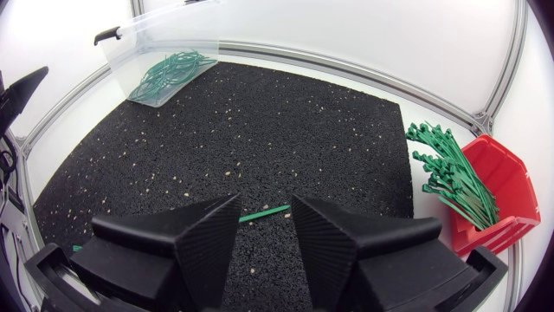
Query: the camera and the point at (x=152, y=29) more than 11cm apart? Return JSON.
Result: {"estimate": true}
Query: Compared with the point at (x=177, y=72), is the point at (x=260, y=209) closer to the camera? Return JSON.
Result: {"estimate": true}
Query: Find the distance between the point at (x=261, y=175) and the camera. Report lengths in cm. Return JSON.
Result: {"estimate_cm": 24.4}
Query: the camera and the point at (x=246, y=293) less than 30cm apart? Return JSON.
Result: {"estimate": true}
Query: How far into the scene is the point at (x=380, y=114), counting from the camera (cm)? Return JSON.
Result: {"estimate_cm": 34.3}
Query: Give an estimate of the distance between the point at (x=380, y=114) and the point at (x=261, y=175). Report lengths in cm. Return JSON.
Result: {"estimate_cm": 26.9}
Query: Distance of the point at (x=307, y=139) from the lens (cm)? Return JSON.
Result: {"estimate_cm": 29.0}
